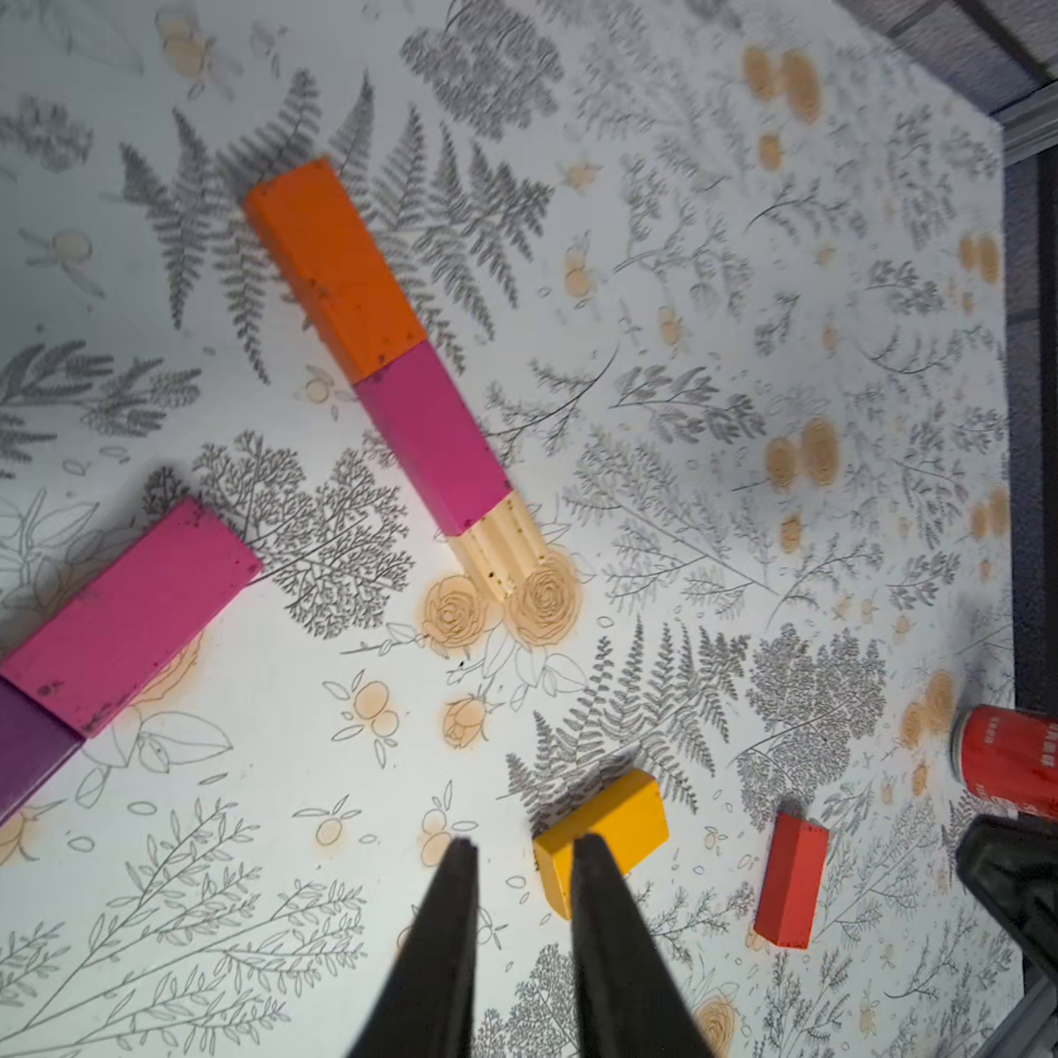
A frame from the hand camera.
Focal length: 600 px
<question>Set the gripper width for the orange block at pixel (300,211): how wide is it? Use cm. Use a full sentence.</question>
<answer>The breadth of the orange block at pixel (300,211) is about 3.1cm.</answer>
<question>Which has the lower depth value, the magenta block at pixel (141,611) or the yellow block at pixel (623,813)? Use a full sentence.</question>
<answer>Of the magenta block at pixel (141,611) and the yellow block at pixel (623,813), nearest the camera position is the magenta block.</answer>
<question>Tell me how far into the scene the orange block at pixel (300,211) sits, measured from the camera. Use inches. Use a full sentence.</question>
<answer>The distance from the camera to the orange block at pixel (300,211) is 7.3in.</answer>
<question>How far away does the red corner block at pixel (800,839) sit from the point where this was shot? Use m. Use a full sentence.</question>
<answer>The red corner block at pixel (800,839) lies at roughly 0.323m from the camera.</answer>
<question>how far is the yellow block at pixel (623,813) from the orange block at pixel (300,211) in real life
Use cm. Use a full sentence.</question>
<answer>The straight-line distance between the orange block at pixel (300,211) and the yellow block at pixel (623,813) is 24.6cm.</answer>
